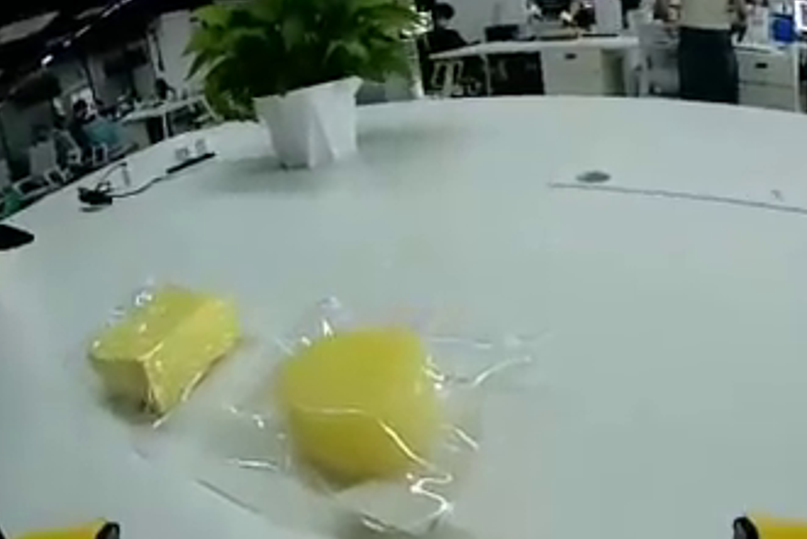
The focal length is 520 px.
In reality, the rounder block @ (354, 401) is 7.6 centimeters wide.
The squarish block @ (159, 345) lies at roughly 30.4 centimeters from the camera.
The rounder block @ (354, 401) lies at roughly 22.9 centimeters from the camera.
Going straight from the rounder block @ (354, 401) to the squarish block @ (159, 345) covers 16.2 centimeters.
